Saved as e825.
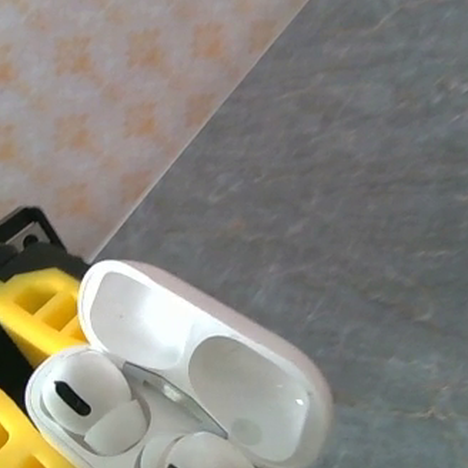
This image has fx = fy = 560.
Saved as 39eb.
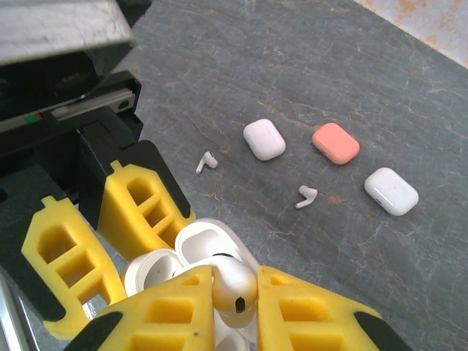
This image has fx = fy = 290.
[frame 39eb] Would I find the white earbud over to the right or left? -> right
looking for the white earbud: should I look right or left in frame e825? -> left
